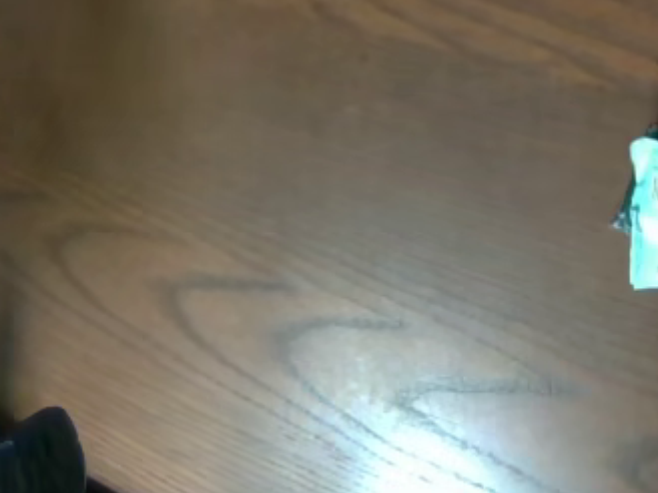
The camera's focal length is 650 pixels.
For this image, is point (x=392, y=443) less than 30cm away from the camera?
Nope
I need the actual distance from point (x=259, y=265) to point (x=614, y=377), not the on-screen one. Use cm. Just the number.
24.4
Find the distance between point (x=45, y=3) and the camera. Use cm. Just the number.
52.7
Camera-to-point (x=614, y=377) range (cm)? Just the number.
37.8
Pick the nearer of point (x=346, y=425) and point (x=576, y=407).
point (x=576, y=407)
